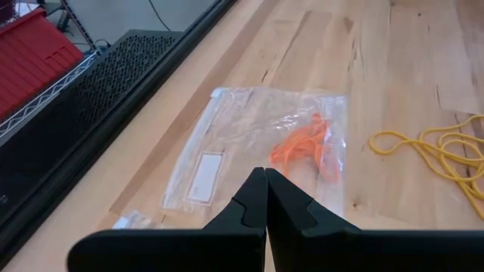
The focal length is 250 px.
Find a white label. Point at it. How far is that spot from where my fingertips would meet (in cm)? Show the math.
Where the fingertips would meet: at (266, 181), depth ~ 11.0 cm
White label: at (210, 159), depth ~ 24.4 cm
Forward = object depth - fingertip depth = 24.4 - 11.0 = 13.4 cm
Right of the fingertips ~ -4.3 cm
Down from the fingertips ~ 0.2 cm
Distance = sqrt(forward**2 + right**2 + down**2) = sqrt(13.4**2 + (-4.3)**2 + 0.2**2) = 14.1 cm
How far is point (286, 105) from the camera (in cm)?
28.1
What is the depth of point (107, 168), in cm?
25.2
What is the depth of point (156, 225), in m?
0.207
